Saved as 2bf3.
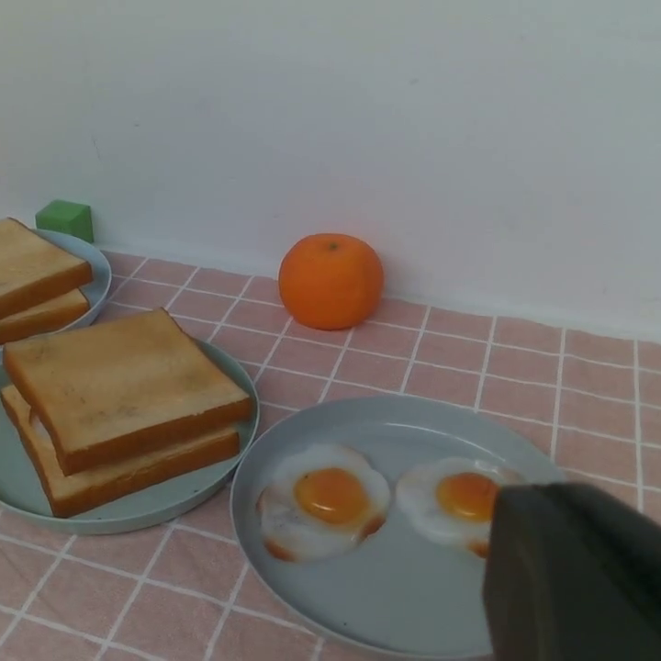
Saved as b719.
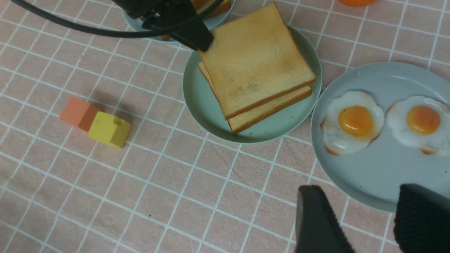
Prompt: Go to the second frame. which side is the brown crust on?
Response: right

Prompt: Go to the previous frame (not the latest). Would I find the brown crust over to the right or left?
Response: left

